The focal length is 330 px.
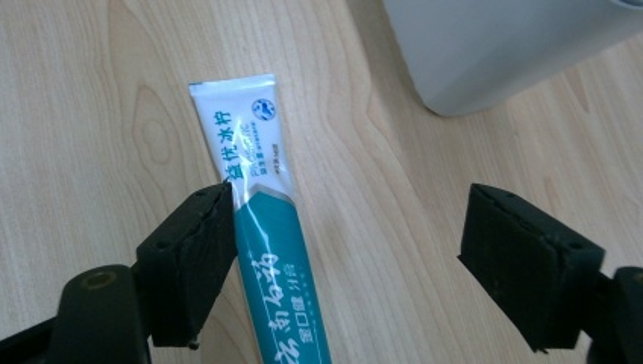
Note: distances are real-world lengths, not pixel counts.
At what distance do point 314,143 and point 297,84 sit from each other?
0.121 feet

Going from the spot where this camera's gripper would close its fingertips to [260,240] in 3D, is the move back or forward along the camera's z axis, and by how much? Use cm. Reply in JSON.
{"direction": "forward", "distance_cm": 4.3}

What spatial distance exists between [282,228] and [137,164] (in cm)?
8.4

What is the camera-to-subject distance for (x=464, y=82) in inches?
6.47

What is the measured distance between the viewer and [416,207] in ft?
0.65

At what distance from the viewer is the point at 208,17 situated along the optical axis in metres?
0.19

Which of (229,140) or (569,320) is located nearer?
(569,320)

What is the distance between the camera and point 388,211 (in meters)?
0.19

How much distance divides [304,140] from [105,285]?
0.14 metres

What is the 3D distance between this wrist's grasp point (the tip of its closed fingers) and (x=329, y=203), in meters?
0.07

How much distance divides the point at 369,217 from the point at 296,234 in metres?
0.05

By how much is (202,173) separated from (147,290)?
4.63 inches

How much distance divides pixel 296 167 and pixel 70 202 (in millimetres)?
114

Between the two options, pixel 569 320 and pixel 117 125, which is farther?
pixel 117 125

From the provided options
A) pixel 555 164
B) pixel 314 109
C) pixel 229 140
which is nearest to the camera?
pixel 229 140

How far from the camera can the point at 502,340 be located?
0.637ft

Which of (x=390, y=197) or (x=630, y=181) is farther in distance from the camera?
(x=630, y=181)

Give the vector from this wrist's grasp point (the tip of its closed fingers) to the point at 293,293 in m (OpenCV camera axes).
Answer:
(-0.022, 0.046, 0.042)

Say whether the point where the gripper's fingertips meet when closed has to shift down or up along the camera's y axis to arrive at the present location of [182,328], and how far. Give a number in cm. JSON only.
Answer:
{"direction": "down", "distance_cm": 2.4}

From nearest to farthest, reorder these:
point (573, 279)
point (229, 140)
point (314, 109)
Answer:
point (573, 279), point (229, 140), point (314, 109)

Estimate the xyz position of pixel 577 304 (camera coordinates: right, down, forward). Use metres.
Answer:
(0.051, 0.024, 0.065)

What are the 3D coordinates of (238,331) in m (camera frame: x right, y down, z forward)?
(-0.041, 0.076, 0.166)

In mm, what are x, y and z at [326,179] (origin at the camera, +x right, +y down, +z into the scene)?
(3, -1, 188)

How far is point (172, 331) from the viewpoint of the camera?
6.7cm

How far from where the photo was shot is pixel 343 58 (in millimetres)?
202

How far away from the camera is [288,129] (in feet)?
0.62

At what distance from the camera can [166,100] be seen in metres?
0.18
